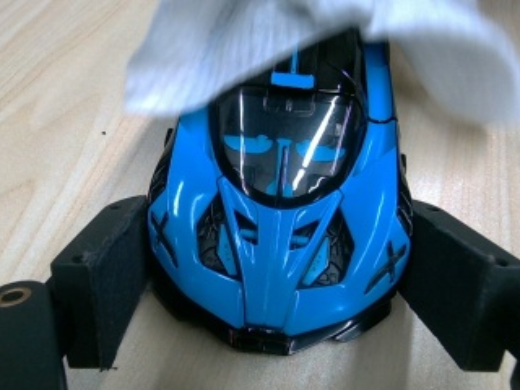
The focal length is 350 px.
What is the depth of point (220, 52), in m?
0.088
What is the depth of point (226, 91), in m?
0.092
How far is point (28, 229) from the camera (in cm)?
11.2
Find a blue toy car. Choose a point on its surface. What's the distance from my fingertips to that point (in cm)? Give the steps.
Where the fingertips would meet: pixel (267, 218), depth ≈ 11.4 cm
Blue toy car: pixel (281, 203), depth ≈ 8.2 cm
Forward = object depth − fingertip depth = 8.2 − 11.4 = -3.2 cm
Right of the fingertips ≈ 0.1 cm
Down from the fingertips ≈ -0.5 cm
Distance = √(forward² + right² + down²) = √((-3.2)² + 0.1² + (-0.5)²) = 3.2 cm
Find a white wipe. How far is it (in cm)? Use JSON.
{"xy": [216, 41], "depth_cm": 9.1}
